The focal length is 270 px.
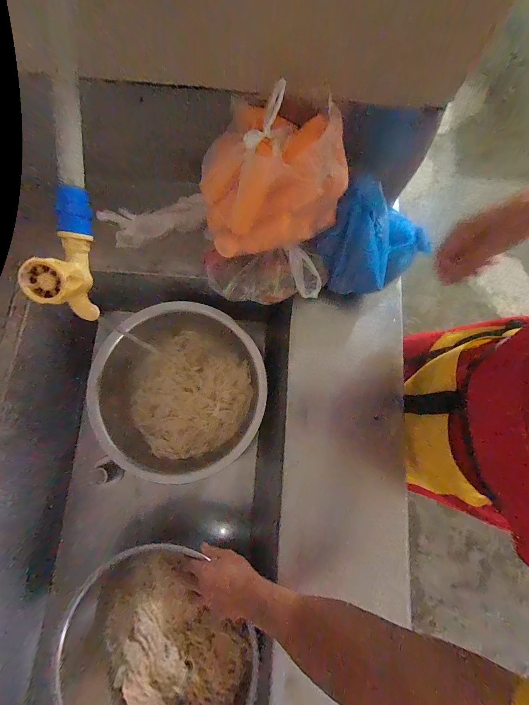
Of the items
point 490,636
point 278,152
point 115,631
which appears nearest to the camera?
point 278,152

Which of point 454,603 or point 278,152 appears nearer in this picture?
point 278,152

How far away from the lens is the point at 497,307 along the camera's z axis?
1.351 meters

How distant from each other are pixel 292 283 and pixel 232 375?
0.787 feet

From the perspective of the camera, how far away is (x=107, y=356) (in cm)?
56.9

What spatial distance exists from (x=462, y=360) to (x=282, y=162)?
14.78 inches

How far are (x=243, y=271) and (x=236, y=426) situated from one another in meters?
0.310

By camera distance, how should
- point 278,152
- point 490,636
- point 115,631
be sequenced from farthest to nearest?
point 115,631, point 490,636, point 278,152

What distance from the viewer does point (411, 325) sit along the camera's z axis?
1313 millimetres

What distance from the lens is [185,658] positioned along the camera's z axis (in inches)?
18.26

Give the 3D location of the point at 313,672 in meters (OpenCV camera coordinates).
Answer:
(0.056, 0.366, 0.312)

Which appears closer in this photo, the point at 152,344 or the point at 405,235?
the point at 405,235

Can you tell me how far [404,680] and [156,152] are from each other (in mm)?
777

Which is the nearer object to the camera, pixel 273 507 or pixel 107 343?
pixel 273 507

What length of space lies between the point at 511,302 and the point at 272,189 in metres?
1.563

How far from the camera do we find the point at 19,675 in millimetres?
471

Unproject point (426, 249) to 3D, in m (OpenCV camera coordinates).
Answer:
(0.283, -0.181, 0.478)

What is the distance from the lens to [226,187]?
14.33 inches

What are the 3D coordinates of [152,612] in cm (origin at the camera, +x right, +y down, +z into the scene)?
(-20.9, 48.5, 51.0)

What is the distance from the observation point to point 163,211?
51.6 cm

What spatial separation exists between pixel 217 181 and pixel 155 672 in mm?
779

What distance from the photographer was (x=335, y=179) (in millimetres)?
379

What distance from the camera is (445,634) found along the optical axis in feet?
1.246
